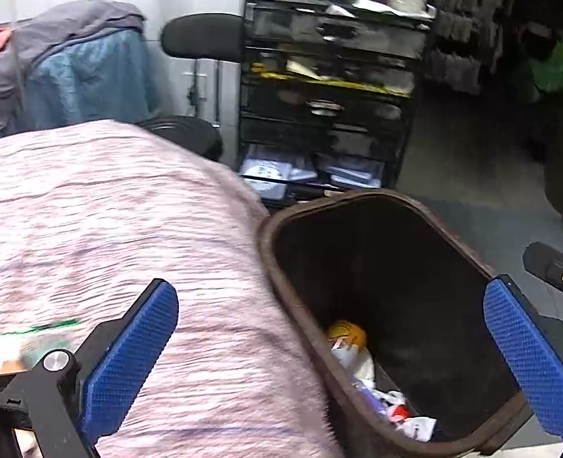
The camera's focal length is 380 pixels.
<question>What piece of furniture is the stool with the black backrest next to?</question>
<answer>The stool is next to a dark unit of drawers.</answer>
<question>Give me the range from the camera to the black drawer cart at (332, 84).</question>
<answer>It's roughly 25.9in from the lens.</answer>
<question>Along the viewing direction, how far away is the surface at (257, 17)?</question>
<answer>It's 24.0in away.</answer>
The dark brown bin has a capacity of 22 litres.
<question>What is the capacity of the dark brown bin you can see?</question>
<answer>The dark brown bin has a capacity of 22 litres.</answer>
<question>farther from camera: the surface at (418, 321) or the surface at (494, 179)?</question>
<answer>The surface at (494, 179) is further away.</answer>
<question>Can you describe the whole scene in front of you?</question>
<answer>I'm looking over a surface covered with a pink and white streaked cloth, with an open dark brown bin beside it that has some litter at the bottom. Behind them are a black stool, a dark set of drawers, and some grey and blue fabric at the upper left. The blue pads of my gripper show at the left and right edges of the view.</answer>
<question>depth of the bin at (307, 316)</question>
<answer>Around 12.5in.</answer>
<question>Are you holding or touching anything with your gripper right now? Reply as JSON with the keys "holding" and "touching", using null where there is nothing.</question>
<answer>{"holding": null, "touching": null}</answer>
